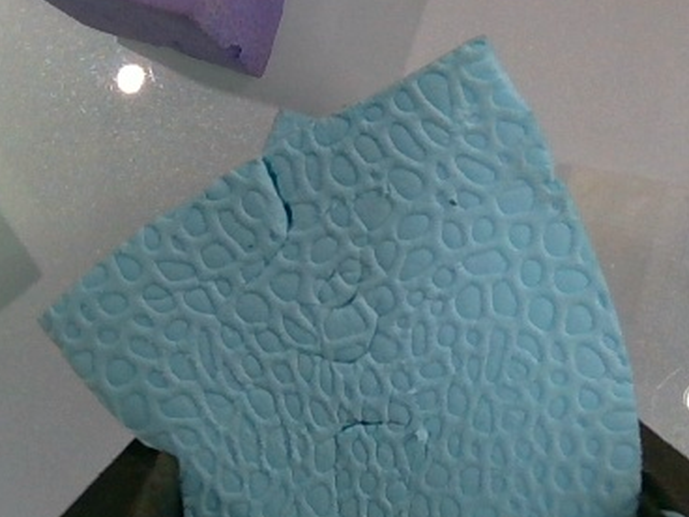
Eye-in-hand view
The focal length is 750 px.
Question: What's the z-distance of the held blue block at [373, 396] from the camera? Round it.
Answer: 3 inches

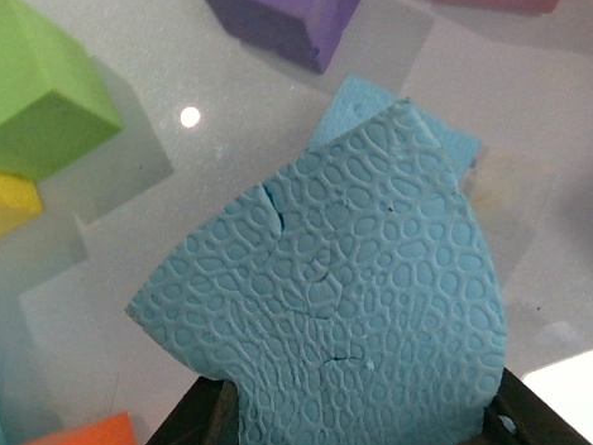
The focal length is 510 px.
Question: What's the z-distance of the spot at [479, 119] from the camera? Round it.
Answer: 10 inches

